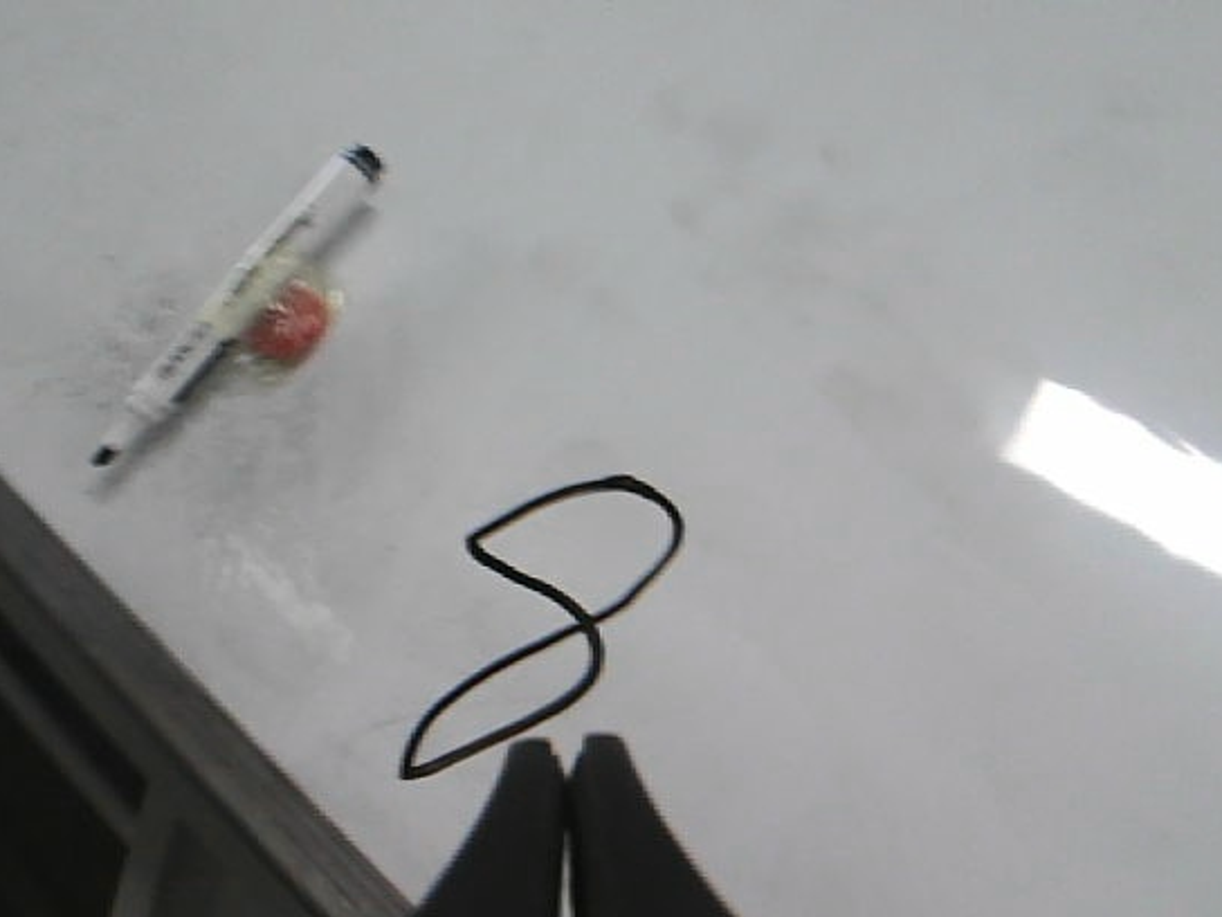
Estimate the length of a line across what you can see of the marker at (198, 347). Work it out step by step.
Physical span: about 14.7 cm
Edges: (93, 464), (373, 154)
Span in the image = sqrt((373 - 93)^2 + (464 - 154)^2) = 418 px
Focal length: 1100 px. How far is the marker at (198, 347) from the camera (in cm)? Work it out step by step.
Depth = focal length * physical span / span in the image = 1100 * 14.7 / 418 = 38.7 cm
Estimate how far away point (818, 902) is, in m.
0.281
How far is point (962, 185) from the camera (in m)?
0.346
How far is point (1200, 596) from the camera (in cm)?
28.6
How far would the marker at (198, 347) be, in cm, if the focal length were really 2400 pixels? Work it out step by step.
Depth = focal length * physical span / span in the image = 2400 * 14.7 / 418 = 84.4 cm
